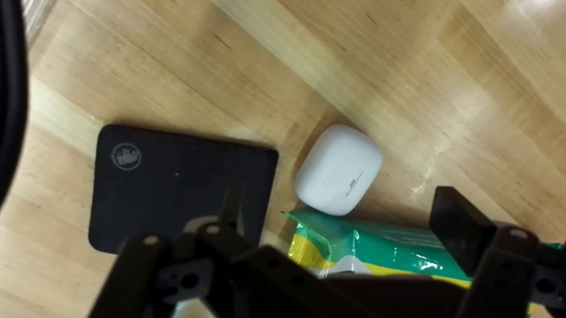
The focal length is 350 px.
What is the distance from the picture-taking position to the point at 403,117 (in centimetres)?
25.7

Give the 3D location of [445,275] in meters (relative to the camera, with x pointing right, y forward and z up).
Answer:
(0.115, 0.247, -0.082)

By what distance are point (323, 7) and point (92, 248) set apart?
24.0cm

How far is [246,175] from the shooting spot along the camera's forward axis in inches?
9.47

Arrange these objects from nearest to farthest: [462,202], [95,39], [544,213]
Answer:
[462,202] → [95,39] → [544,213]

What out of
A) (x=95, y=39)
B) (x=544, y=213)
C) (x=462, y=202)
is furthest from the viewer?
(x=544, y=213)

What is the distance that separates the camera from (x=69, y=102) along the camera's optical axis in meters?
0.222

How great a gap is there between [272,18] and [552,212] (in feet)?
0.950

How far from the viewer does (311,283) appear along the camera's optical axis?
0.085m

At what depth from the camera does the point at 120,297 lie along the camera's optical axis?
3.30 inches

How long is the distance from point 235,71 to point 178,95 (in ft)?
0.134

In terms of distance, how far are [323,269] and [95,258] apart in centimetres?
17.3

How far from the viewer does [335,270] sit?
0.234m

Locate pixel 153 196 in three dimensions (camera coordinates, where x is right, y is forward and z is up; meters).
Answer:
(-0.088, 0.234, -0.026)

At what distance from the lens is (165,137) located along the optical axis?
22.7 cm

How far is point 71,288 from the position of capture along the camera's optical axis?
26.9 cm

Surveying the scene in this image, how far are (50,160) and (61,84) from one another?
0.054 m

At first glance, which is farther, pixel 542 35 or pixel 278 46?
pixel 542 35

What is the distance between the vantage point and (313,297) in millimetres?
79

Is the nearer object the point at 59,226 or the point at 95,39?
the point at 95,39

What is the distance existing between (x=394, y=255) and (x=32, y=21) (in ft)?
0.883

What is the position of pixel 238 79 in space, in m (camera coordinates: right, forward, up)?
(-0.030, 0.231, 0.053)

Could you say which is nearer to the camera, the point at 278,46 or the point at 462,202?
the point at 462,202
